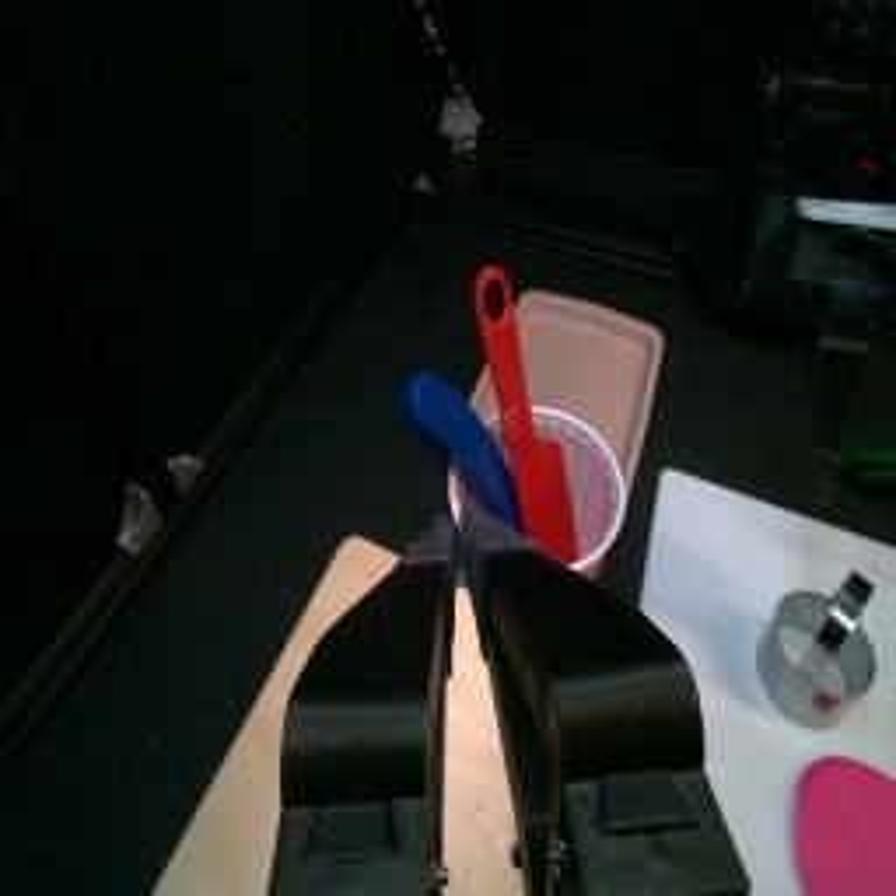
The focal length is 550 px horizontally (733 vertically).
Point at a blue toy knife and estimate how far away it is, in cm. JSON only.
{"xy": [449, 428], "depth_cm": 29.0}
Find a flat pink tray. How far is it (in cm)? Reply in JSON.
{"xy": [603, 351], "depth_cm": 53.6}
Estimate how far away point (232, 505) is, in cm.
44.8
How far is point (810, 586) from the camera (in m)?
0.382
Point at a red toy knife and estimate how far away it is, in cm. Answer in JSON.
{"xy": [509, 379], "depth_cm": 31.4}
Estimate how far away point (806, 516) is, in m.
0.418
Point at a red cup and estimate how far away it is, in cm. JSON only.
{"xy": [572, 502], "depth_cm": 35.0}
